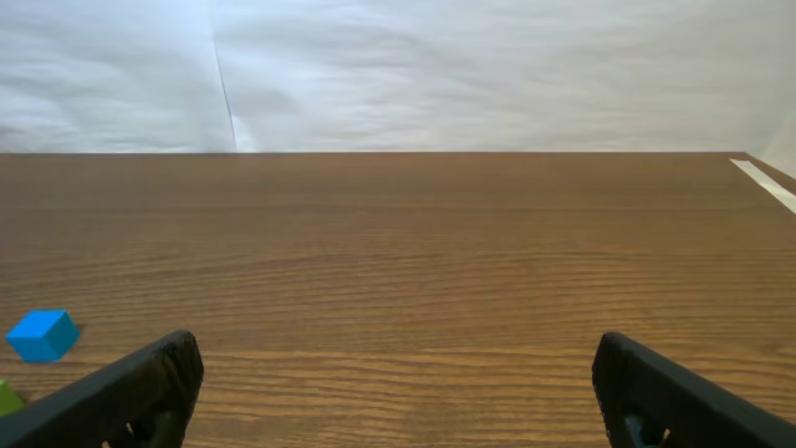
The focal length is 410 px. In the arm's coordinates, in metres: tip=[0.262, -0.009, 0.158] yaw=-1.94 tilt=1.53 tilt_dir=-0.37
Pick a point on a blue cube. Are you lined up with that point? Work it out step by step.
Blue cube: at (42, 336)
Spot straight below the gripper: below the picture
Offset right in the picture ≈ -0.257 m
Offset up in the picture ≈ 0.135 m
Picture right, in the arm's axes = (cos(yaw), sin(yaw)) = (cos(-1.94), sin(-1.94)) = (-0.361, -0.933)
Picture up, in the arm's axes = (-sin(yaw), cos(yaw)) = (0.933, -0.361)
Move = offset right × picture right + offset up × picture up = -0.257 × (-0.361, -0.933) + 0.135 × (0.933, -0.361) = (0.219, 0.191) m
New position = tip + move = (0.262, -0.009) + (0.219, 0.191) = (0.481, 0.182) m
Distance to move = √(0.219² + 0.191²) = 0.291 m
Lined up (within 0.02 m)? 0.291 ≥ 0.02, so no
